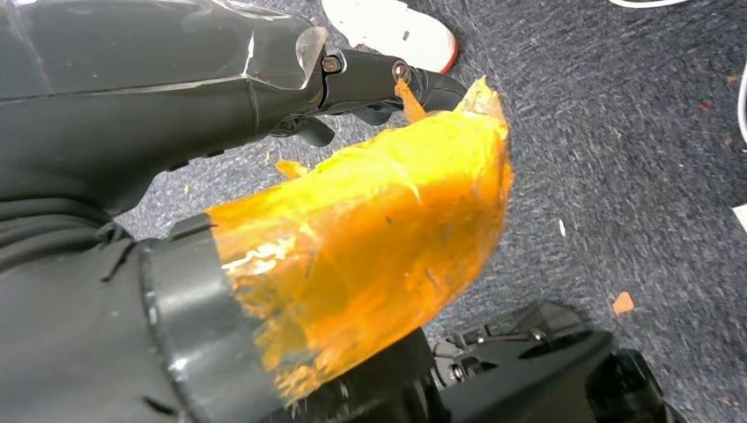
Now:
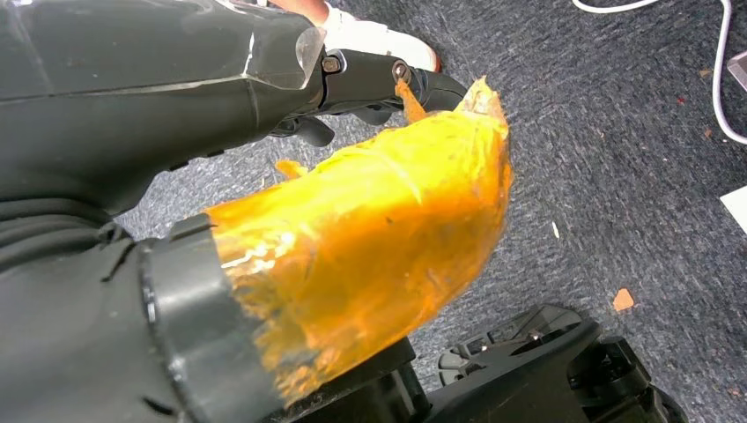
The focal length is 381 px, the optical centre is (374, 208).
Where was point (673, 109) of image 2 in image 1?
[695, 114]
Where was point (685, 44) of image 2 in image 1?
[715, 47]
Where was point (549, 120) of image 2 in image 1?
[566, 115]
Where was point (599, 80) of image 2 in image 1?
[621, 78]
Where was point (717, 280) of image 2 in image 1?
[720, 291]
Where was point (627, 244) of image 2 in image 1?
[633, 248]
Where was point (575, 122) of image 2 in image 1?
[593, 120]
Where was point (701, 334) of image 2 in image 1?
[698, 342]
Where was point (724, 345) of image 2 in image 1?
[720, 354]
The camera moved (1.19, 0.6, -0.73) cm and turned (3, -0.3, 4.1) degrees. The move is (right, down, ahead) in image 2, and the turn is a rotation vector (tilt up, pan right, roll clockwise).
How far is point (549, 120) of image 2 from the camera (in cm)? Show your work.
Same point in image 1: (566, 115)
Lens distortion: small
Corrected for the turn = (566, 115) rotated by (-3, 0.3, -4.1) degrees = (560, 122)
Shift in x = 560 - 549 = 11 px
Pixels from centre = 560 - 374 = 186 px
Depth = (focal length * move right - pixels from centre * move ahead) / shift = (381 * 1.19 - 186 * (-0.73)) / 11 = (453.39 - (-135.78)) / 11 = 589.17 / 11 = 53.6 cm
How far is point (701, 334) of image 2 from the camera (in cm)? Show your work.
Same point in image 1: (698, 342)
Lens distortion: small
Corrected for the turn = (698, 342) rotated by (-3, 0.3, -4.1) degrees = (717, 341)
Shift in x = 717 - 701 = 16 px
Pixels from centre = 717 - 374 = 343 px
Depth = (focal length * move right - pixels from centre * move ahead) / shift = (381 * 1.19 - 343 * (-0.73)) / 16 = (453.39 - (-250.39)) / 16 = 703.78 / 16 = 44.0 cm
